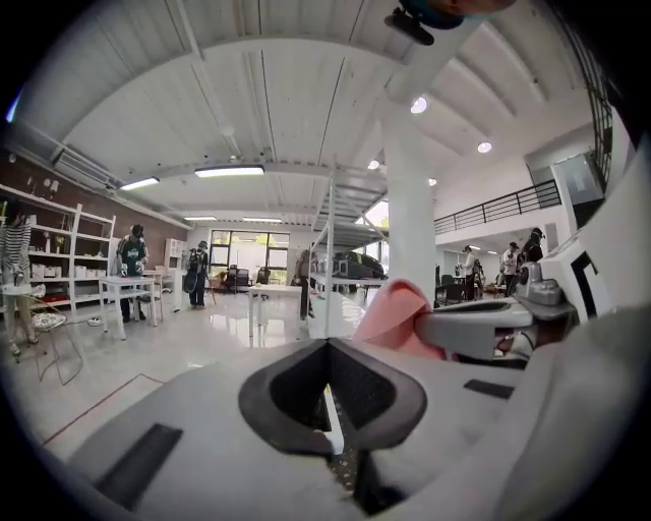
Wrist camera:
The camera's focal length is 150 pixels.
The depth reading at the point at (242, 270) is 458cm.
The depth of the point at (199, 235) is 450cm.
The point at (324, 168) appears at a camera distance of 251cm.
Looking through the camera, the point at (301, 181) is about 300cm away.
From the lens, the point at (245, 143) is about 186cm away.
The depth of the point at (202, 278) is 306cm.
